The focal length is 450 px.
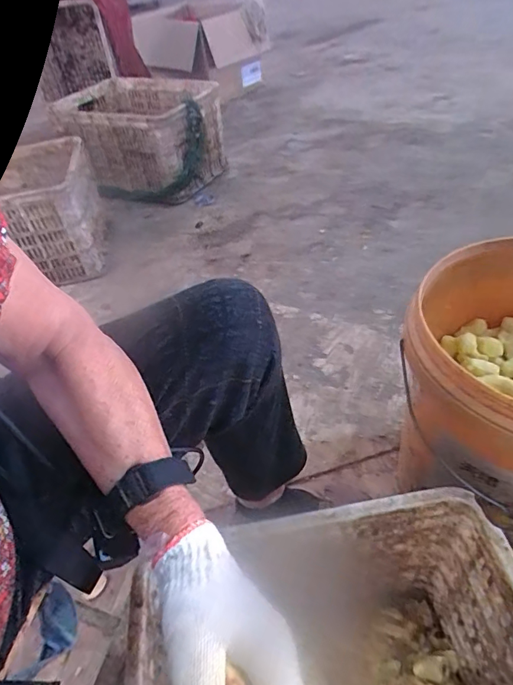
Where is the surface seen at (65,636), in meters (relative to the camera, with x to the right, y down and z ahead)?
(-0.230, 0.353, 0.547)

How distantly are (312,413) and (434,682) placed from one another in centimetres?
45.4

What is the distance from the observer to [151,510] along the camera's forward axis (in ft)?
1.061

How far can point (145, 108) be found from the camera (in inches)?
64.13

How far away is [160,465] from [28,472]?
0.446 feet

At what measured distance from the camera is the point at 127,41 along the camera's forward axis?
5.451 feet

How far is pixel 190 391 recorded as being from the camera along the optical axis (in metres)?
0.400

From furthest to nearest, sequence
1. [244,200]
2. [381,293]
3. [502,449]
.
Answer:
[244,200], [381,293], [502,449]

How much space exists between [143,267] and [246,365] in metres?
1.038

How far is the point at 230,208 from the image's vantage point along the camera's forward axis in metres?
1.518

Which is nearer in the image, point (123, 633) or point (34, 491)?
point (34, 491)

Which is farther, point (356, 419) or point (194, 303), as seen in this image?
point (356, 419)

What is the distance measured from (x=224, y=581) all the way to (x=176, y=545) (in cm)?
4.1

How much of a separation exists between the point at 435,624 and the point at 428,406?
0.309 m

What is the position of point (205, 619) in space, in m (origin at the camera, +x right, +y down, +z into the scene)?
(-0.030, 0.166, 0.272)

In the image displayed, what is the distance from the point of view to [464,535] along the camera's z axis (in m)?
0.473

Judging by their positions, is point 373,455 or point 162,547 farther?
point 373,455

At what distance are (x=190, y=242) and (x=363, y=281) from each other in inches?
21.78

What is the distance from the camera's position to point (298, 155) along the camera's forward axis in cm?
172.9

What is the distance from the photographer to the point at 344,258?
1232 millimetres

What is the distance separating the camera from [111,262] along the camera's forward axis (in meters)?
1.365

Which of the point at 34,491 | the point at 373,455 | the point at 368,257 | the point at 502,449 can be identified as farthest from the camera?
the point at 368,257

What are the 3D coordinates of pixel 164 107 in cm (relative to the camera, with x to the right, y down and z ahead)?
(-32.5, -82.5, 159.5)
